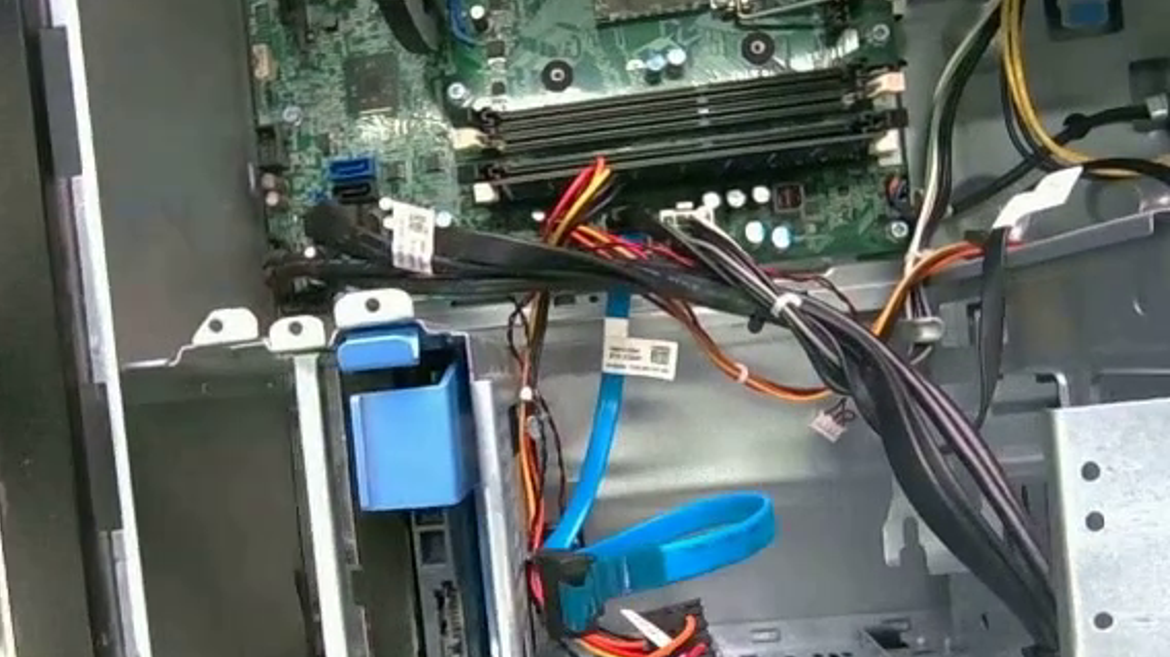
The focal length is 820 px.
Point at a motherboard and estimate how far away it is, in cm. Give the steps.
Pixel: (458, 44)
Opposite edges: (252, 76), (899, 76)
Apparent span = 899 − 252 = 647 px
True span ≈ 23.8 cm
Distance = focal length × true span ÷ apparent span = 820 × 23.8 ÷ 647 = 30.2 cm
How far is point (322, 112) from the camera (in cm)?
32.0
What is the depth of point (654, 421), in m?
0.327
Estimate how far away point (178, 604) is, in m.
0.222
